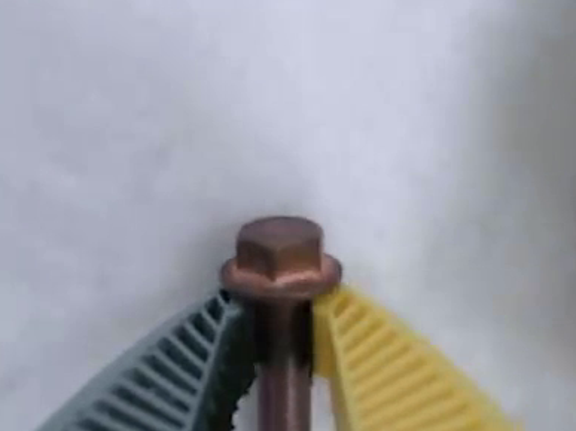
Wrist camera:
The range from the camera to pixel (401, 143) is 0.122 m.
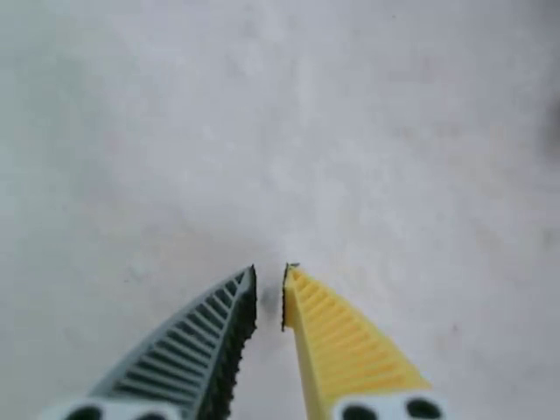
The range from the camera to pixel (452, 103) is 0.122 m.
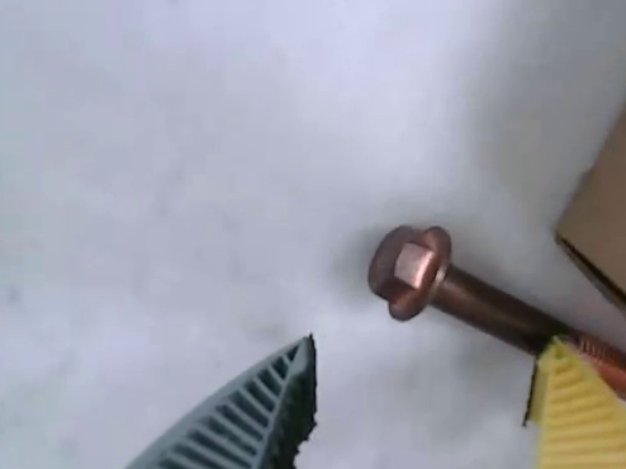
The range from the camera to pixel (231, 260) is 0.136 m.
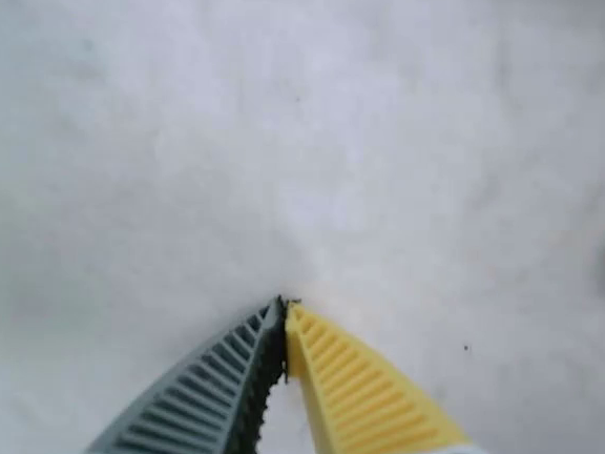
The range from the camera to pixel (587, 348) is 0.123 m.
